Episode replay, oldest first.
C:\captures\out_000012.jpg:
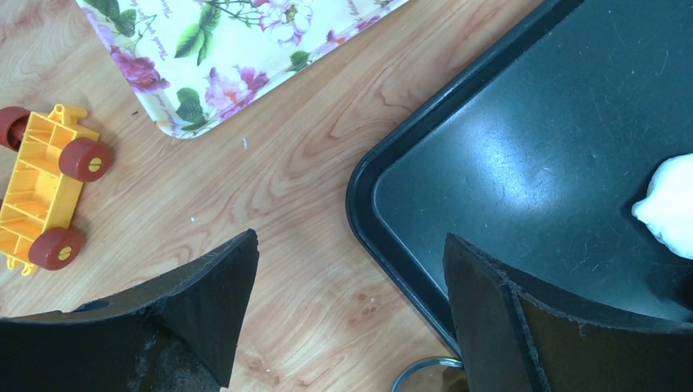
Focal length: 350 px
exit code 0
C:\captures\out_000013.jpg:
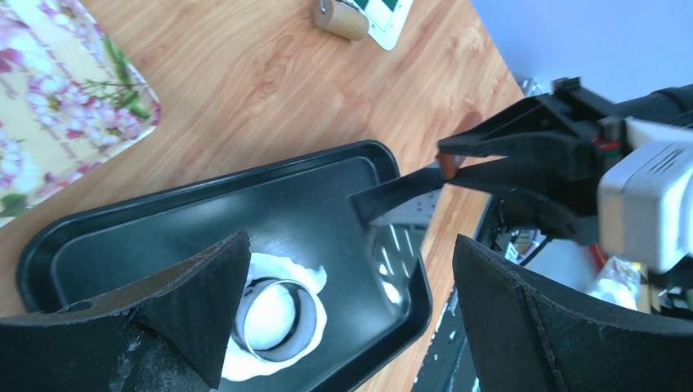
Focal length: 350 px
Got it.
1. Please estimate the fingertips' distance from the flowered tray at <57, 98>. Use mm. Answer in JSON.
{"result_mm": 243}
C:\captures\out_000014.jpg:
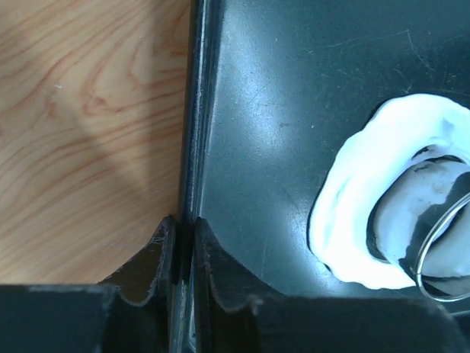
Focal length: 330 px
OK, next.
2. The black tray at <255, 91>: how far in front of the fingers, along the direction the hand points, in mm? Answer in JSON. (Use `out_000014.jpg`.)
{"result_mm": 37}
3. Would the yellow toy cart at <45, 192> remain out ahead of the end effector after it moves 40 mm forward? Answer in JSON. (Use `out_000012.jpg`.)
{"result": true}
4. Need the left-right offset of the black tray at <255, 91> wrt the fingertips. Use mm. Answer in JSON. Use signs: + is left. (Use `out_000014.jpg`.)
{"left_mm": -30}
